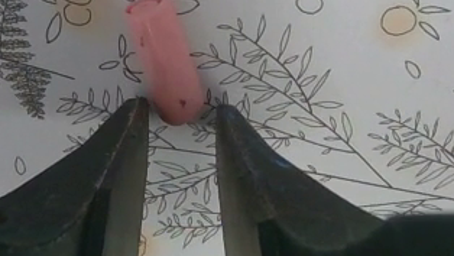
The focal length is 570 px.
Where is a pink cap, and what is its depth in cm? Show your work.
Location: (172, 77)
Endpoints: (143, 68), (189, 52)
Apparent size = √((189 - 143)² + (68 - 52)²) = 49 px
True size ≈ 1.2 cm
Depth = focal length · true size / apparent size = 570 · 1.2 / 49 = 14.0 cm
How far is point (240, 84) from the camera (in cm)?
14.7
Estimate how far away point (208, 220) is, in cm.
16.9
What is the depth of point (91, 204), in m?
0.081
